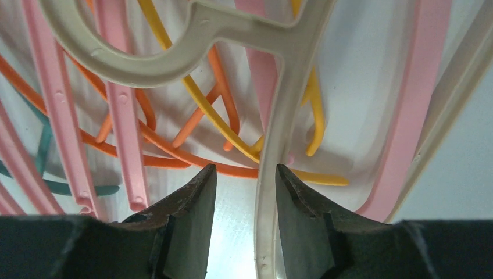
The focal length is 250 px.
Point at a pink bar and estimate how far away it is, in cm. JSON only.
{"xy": [45, 47], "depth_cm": 15.0}
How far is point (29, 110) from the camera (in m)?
0.201
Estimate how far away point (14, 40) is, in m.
0.182
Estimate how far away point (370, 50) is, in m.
0.156
